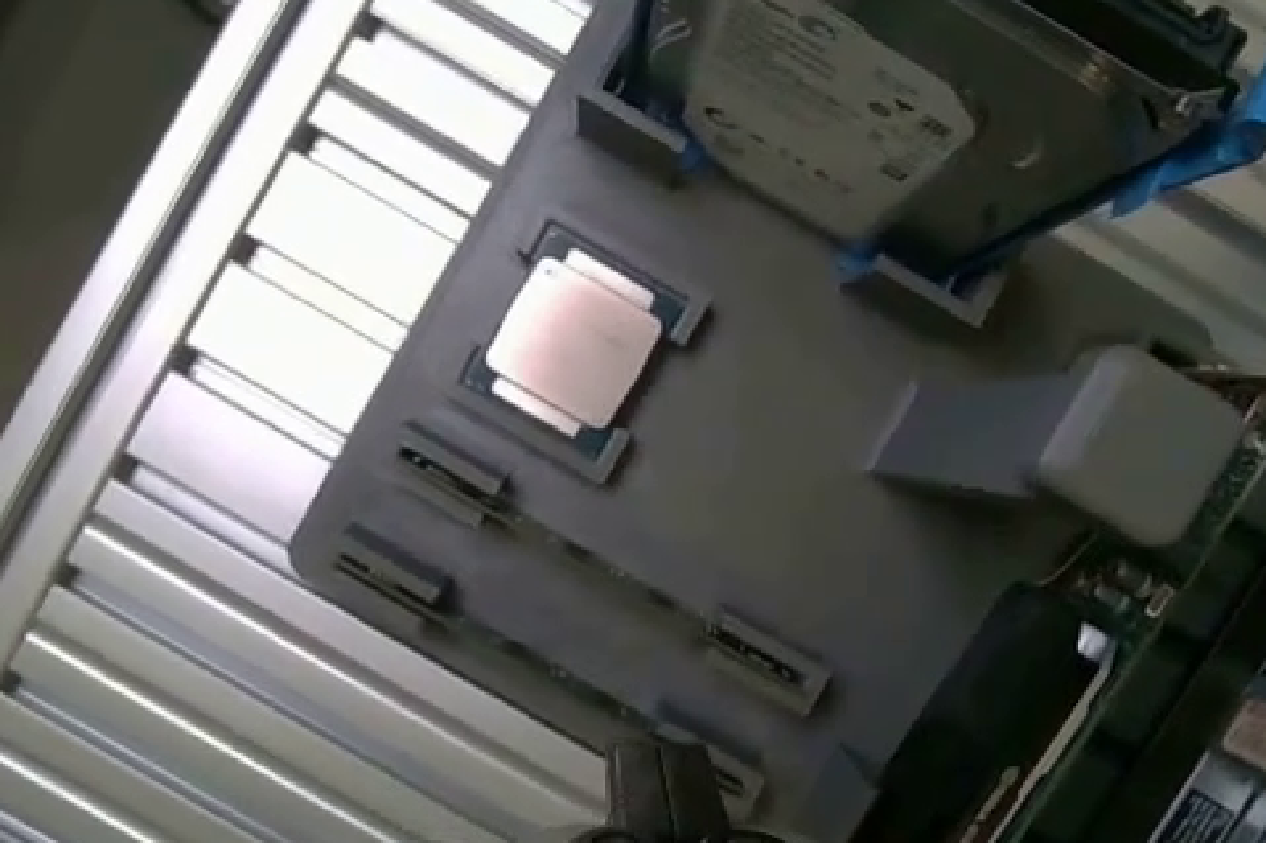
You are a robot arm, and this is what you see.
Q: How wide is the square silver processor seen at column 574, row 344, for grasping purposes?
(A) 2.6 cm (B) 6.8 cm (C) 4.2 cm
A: (C)
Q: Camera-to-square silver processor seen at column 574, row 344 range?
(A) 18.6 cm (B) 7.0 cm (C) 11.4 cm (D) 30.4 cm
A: (D)
